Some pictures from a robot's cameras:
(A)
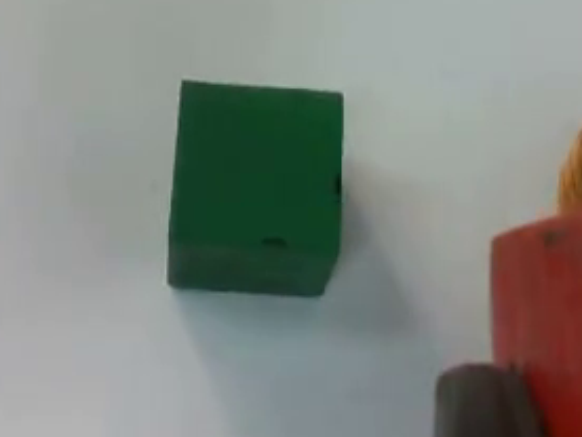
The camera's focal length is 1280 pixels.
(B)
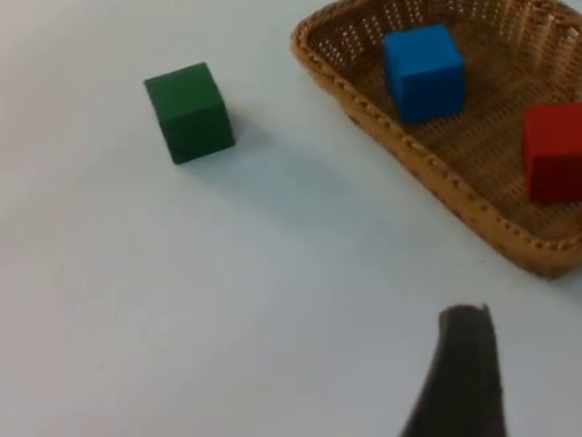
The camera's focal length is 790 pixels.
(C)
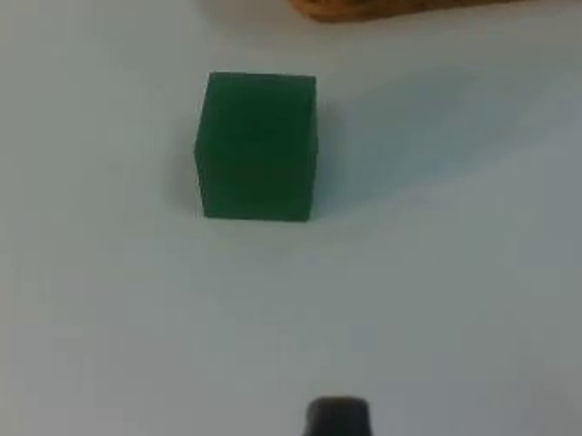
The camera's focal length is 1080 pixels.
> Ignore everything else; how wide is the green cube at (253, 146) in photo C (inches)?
2.1 inches.
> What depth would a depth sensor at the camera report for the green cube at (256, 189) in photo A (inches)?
14.3 inches.
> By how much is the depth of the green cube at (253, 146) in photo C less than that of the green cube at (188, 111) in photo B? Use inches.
4.3 inches.
